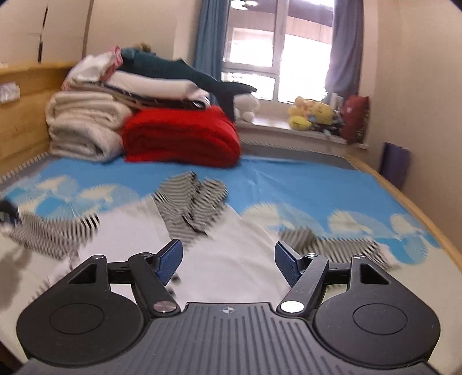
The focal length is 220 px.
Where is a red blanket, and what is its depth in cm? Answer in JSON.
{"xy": [156, 134], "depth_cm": 93.3}
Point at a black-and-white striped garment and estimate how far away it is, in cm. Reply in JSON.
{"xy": [188, 203], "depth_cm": 67.6}
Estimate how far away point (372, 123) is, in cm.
126.9
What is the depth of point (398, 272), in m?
0.443
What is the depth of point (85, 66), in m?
0.910
